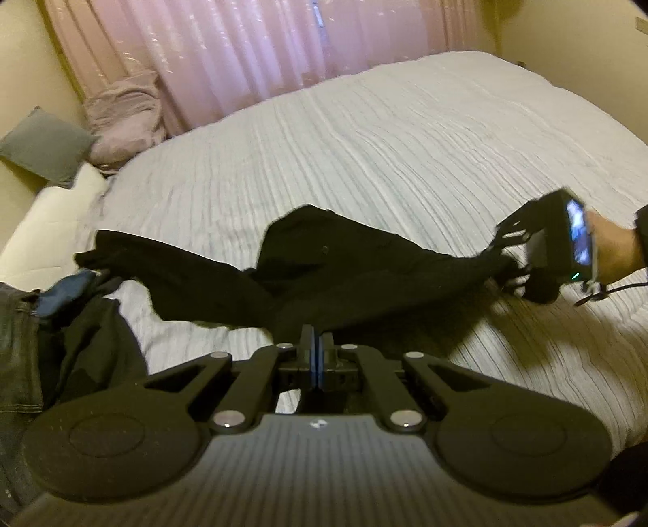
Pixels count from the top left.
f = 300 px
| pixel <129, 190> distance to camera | 92.0 centimeters |
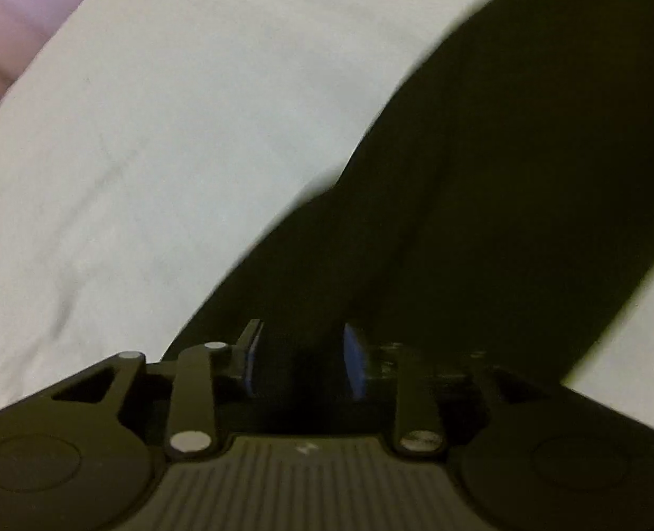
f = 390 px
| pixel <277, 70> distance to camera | 29.3 centimeters |
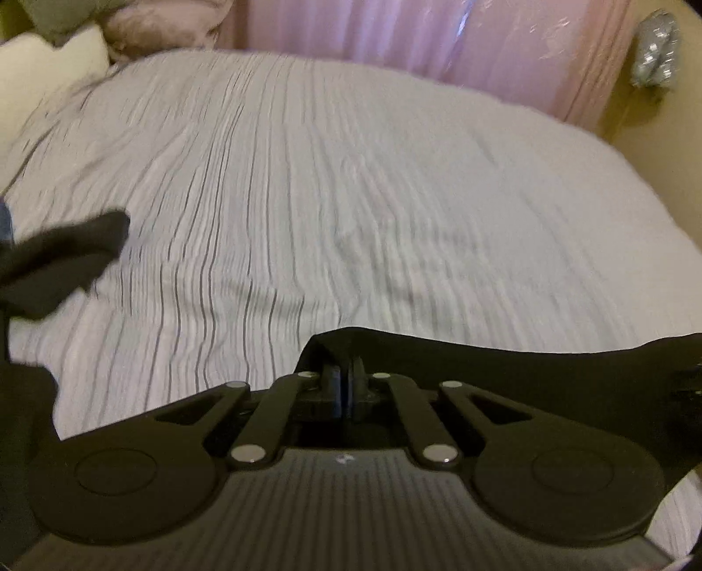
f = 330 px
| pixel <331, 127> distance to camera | 45.2 centimeters |
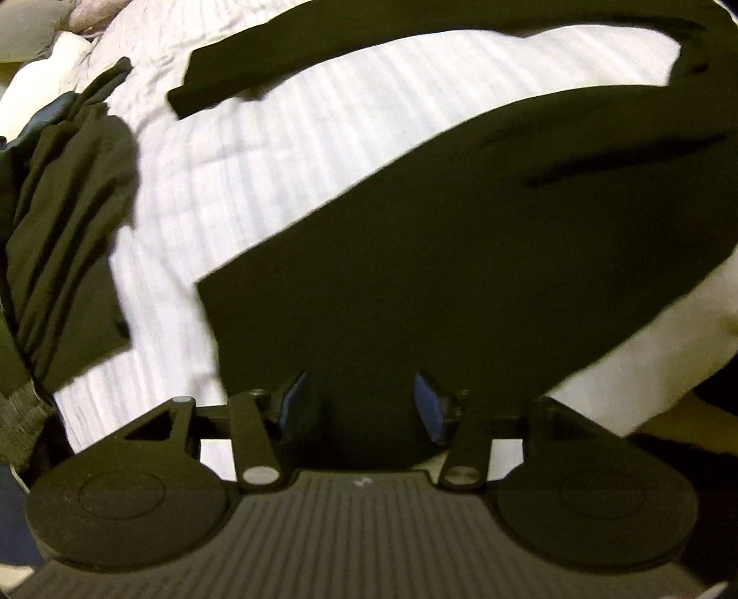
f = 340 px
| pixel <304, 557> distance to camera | 4.5 centimeters |
